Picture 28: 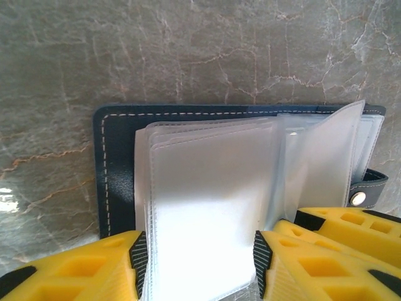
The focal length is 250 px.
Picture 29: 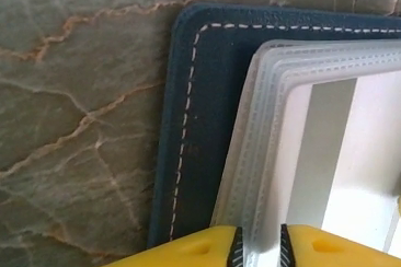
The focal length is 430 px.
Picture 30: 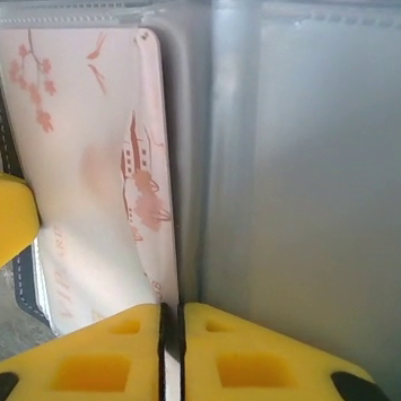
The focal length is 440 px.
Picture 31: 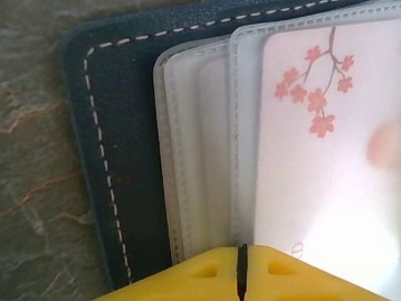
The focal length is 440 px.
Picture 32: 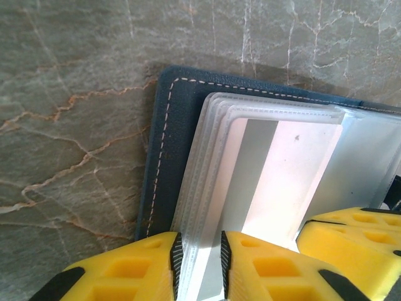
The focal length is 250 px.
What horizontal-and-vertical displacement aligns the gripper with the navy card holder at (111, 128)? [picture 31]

left 0.021 m, then up 0.037 m

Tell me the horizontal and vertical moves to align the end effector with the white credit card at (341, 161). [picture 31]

right 0.022 m, then up 0.019 m

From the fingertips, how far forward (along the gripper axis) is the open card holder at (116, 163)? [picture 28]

0.008 m

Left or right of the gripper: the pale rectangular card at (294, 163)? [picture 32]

right

